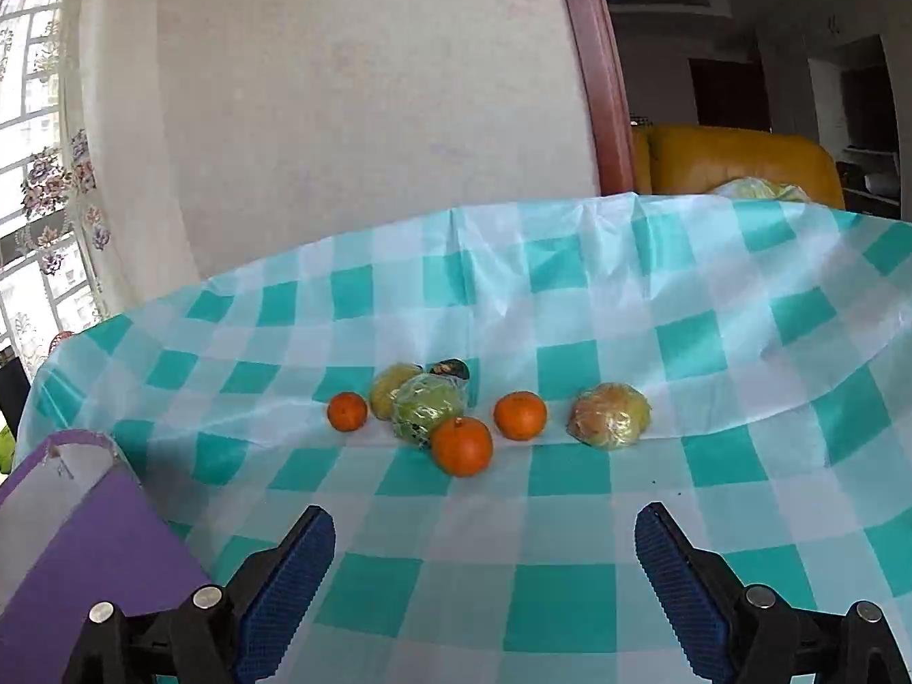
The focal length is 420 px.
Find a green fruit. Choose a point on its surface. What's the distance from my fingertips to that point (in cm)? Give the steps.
Where the fingertips would meet: at (491, 515), depth ≈ 12.9 cm
Green fruit: at (425, 400), depth ≈ 32.5 cm
Ahead = object depth − fingertip depth = 32.5 − 12.9 = 19.6 cm
Right of the fingertips ≈ -5.0 cm
Down from the fingertips ≈ -3.6 cm
Total distance = √(ahead² + right² + down²) = √(19.6² + (-5.0)² + (-3.6)²) = 20.5 cm
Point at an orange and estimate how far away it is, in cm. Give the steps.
Location: (459, 443)
Opposite edges: (457, 416), (466, 476)
Span in the image = √((466 − 457)² + (476 − 416)²) = 61 px
True span ≈ 4.3 cm
Depth = focal length × true span ÷ span in the image = 420 × 4.3 ÷ 61 = 29.6 cm
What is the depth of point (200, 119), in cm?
61.8
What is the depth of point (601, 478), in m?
0.280
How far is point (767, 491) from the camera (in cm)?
23.1
